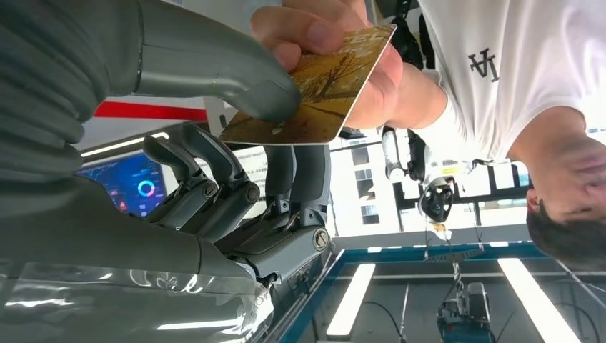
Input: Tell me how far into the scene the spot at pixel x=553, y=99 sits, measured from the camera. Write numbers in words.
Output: Fifty-three centimetres
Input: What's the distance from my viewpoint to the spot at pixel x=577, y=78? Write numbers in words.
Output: Fifty-one centimetres
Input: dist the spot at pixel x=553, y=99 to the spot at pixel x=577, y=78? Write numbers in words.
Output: Four centimetres
